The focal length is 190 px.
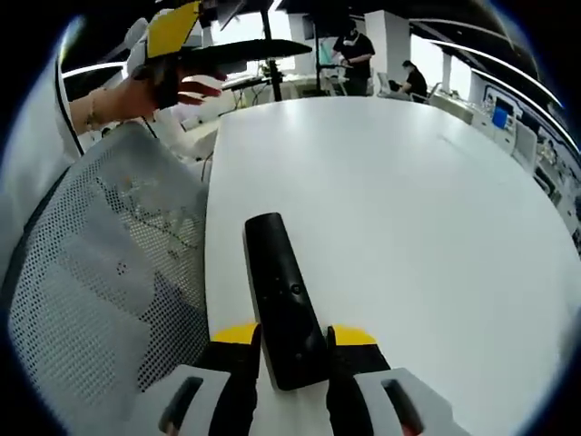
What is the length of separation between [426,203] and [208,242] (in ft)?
0.86

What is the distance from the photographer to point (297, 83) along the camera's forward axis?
5.176 ft

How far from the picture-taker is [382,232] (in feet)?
0.58

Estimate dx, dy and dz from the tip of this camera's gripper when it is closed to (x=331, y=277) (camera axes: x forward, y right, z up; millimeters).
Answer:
(24, 22, 18)

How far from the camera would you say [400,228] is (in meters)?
0.18

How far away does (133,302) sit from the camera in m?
0.12

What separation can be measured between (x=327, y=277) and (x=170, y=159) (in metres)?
0.25

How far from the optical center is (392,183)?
226mm

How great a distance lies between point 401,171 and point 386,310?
212 millimetres

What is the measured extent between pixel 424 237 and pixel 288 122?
403mm

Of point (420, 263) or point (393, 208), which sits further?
point (393, 208)

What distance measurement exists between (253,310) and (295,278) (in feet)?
0.14

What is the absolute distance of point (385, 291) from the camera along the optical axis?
0.450 ft

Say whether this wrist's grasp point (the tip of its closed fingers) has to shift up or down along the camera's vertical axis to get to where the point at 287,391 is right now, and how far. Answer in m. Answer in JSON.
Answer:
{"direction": "down", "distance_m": 0.052}

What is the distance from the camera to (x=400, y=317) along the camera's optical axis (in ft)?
0.40

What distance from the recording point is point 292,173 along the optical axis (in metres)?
0.26

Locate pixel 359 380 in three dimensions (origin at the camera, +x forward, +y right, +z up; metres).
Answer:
(0.050, 0.024, -0.053)

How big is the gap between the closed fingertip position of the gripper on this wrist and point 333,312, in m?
0.02

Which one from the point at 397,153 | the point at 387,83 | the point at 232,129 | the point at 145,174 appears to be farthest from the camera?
the point at 387,83

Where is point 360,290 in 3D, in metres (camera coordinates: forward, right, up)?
(0.141, 0.055, -0.046)

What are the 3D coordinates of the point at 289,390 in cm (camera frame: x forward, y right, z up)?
(9.6, -0.2, -10.5)

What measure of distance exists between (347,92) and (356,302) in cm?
241.2

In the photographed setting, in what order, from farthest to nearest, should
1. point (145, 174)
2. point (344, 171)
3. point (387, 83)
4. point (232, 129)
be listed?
1. point (387, 83)
2. point (232, 129)
3. point (344, 171)
4. point (145, 174)

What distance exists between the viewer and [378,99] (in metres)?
0.63

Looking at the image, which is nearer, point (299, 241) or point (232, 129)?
point (299, 241)

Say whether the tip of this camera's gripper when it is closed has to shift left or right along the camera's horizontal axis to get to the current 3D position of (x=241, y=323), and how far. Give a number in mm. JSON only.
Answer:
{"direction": "left", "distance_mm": 49}
